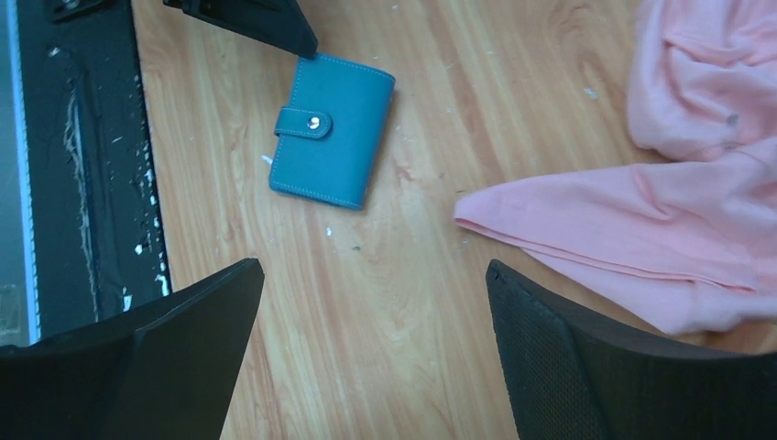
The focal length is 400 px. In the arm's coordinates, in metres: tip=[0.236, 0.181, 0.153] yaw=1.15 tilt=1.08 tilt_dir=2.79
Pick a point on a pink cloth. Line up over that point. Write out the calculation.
Pink cloth: pixel (656, 233)
Where the gripper would land: (401, 284)
Offset right in the image ≈ 0.168 m
Offset up in the image ≈ 0.033 m
Image right, in the arm's axes = (cos(yaw), sin(yaw)) = (cos(1.15), sin(1.15)) = (0.408, 0.913)
Image up, in the arm's axes = (-sin(yaw), cos(yaw)) = (-0.913, 0.408)
Move = offset right × image right + offset up × image up = 0.168 × (0.408, 0.913) + 0.033 × (-0.913, 0.408) = (0.038, 0.167) m
Goal = tip + move = (0.236, 0.181) + (0.038, 0.167) = (0.274, 0.348) m
Distance to move = √(0.038² + 0.167²) = 0.171 m
Lined up to begin with (within 0.02 m)? 0.171 ≥ 0.02, so no
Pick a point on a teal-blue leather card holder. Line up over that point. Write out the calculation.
Teal-blue leather card holder: pixel (330, 123)
Where the gripper would land: (401, 284)
Offset right in the image ≈ -0.049 m
Offset up in the image ≈ 0.114 m
Image right, in the arm's axes = (cos(yaw), sin(yaw)) = (cos(1.15), sin(1.15)) = (0.408, 0.913)
Image up, in the arm's axes = (-sin(yaw), cos(yaw)) = (-0.913, 0.408)
Move = offset right × image right + offset up × image up = -0.049 × (0.408, 0.913) + 0.114 × (-0.913, 0.408) = (-0.124, 0.002) m
Goal = tip + move = (0.236, 0.181) + (-0.124, 0.002) = (0.112, 0.183) m
Distance to move = √((-0.124)² + 0.002²) = 0.124 m
Lined up to begin with (within 0.02 m)? 0.124 ≥ 0.02, so no
